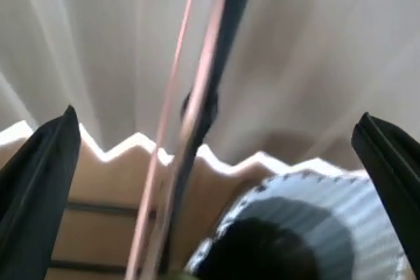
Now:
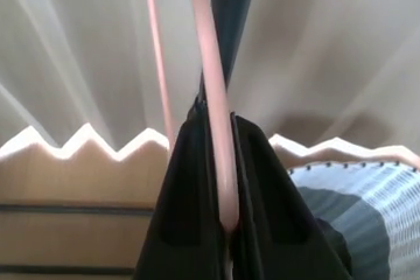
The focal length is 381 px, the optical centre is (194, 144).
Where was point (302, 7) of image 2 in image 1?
[292, 31]
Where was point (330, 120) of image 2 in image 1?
[312, 140]
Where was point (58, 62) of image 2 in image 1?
[60, 59]
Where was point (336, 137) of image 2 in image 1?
[317, 157]
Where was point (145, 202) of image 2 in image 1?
[125, 203]
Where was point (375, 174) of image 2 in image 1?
[347, 189]
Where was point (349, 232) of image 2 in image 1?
[321, 245]
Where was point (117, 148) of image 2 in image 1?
[105, 149]
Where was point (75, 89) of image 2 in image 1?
[71, 86]
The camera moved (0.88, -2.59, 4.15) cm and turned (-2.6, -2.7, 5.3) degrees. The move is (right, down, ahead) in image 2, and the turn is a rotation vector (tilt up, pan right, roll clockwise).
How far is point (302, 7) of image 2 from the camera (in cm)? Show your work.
Same point in image 1: (292, 31)
Lens distortion: small
Without the rotation = (292, 31) rotated by (2.6, 2.7, -5.3) degrees = (301, 1)
Disparity in y = 1 - 7 = -6 px, too small to triangulate
Depth by eye ~ 61.0 cm
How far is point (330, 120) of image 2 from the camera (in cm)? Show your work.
Same point in image 1: (312, 140)
Lens distortion: small
Without the rotation = (312, 140) rotated by (2.6, 2.7, -5.3) degrees = (331, 111)
Disparity in y = 111 - 120 = -9 px, too small to triangulate
Depth by eye ~ 96.2 cm
